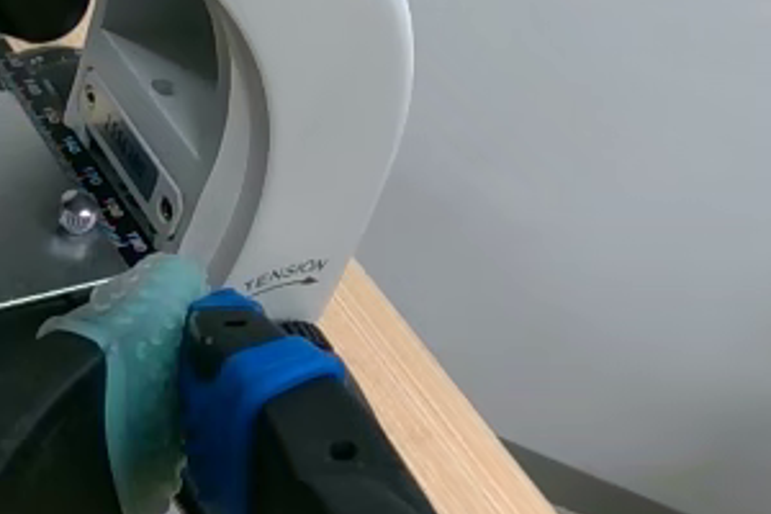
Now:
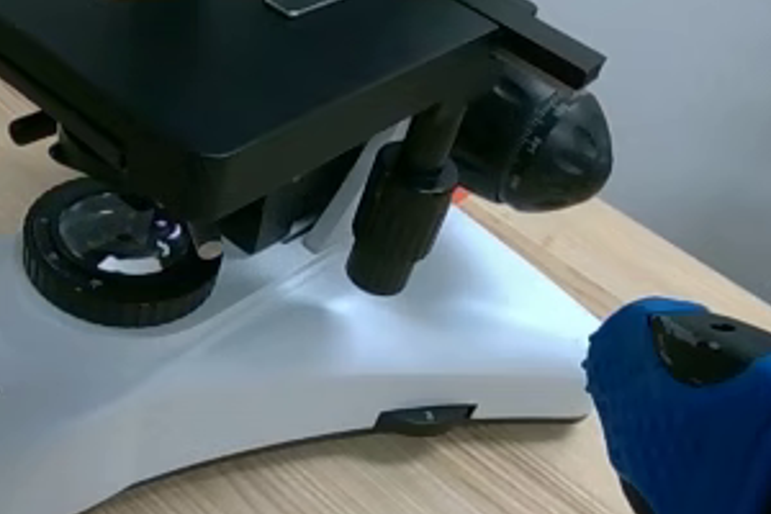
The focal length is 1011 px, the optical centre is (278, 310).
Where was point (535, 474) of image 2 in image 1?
out of view
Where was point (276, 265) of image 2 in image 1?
out of view
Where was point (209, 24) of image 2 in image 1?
out of view
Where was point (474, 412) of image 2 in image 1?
out of view
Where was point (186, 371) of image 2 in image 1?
out of view
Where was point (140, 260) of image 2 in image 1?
out of view
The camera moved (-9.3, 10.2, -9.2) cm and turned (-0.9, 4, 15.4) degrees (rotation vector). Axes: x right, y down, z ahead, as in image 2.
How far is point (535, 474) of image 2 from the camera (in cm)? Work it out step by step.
Same point in image 1: out of view, so can't triangulate
Depth by eye ≈ 41.5 cm
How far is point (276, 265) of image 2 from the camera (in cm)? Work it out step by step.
Same point in image 1: out of view, so can't triangulate
Depth by eye ≈ 35.7 cm
